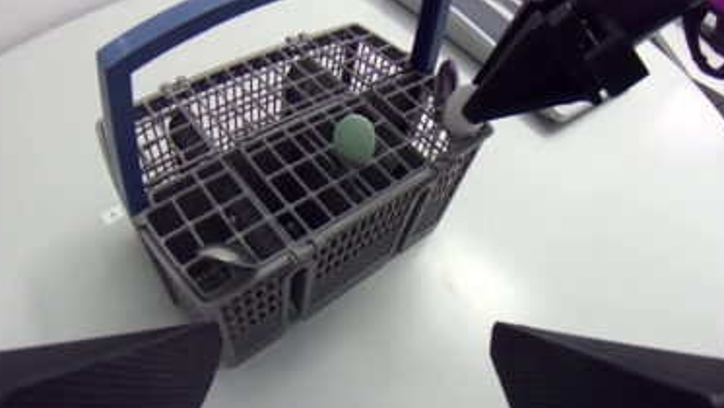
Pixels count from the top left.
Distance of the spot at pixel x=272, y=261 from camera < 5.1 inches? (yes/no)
No.
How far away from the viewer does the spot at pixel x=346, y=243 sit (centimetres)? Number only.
24.9
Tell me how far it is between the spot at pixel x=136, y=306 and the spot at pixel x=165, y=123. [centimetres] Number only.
14.0
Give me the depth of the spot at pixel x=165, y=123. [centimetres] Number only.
24.4
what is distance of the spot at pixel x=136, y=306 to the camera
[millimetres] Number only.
289
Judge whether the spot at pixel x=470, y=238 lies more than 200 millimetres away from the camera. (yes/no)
Yes.
